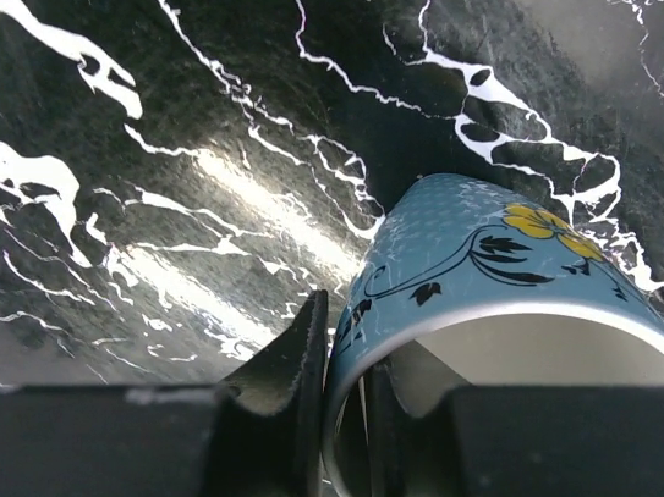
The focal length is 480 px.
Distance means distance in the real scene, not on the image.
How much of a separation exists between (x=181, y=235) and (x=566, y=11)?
16.1 centimetres

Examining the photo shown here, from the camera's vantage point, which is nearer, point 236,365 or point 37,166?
point 37,166

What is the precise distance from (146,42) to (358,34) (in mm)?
69

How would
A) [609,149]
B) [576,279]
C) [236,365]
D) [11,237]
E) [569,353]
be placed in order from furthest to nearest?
[236,365]
[11,237]
[609,149]
[569,353]
[576,279]

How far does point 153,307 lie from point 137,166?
68mm

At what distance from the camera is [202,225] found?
19.4 centimetres

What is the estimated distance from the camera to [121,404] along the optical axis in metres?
0.04

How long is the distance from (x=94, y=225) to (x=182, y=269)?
38 mm

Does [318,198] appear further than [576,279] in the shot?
Yes

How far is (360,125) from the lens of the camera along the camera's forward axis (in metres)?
0.17

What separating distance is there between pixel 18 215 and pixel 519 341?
192mm

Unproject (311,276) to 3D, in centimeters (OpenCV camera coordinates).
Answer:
(-0.9, 1.2, 20.7)

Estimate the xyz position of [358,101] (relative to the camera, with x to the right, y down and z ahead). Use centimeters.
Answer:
(0.9, -5.1, 16.5)

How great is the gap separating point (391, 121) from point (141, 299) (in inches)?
5.26

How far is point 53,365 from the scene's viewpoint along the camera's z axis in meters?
0.24

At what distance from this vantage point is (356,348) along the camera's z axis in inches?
3.90

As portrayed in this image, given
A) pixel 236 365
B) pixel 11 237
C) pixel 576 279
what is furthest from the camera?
pixel 236 365

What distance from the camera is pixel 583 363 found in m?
0.14

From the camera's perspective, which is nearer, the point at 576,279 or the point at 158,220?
the point at 576,279

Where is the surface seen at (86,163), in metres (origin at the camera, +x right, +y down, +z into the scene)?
(-0.091, -0.032, 0.179)

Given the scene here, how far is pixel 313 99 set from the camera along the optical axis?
6.51 inches

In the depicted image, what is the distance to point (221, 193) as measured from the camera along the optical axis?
18.6 centimetres

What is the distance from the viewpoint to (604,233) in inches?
7.65
